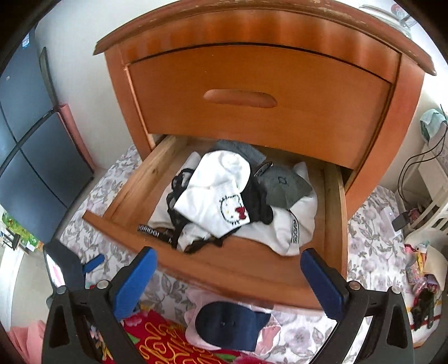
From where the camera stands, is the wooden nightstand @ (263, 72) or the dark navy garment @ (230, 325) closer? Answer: wooden nightstand
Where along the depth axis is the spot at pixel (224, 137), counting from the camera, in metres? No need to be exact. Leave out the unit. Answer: 0.26
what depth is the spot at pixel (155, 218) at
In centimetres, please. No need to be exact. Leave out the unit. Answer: 28
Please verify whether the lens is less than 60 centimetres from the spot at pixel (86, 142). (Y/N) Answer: N.
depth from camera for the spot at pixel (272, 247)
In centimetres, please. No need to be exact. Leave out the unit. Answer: 25
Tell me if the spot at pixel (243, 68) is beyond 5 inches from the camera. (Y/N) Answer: Y.
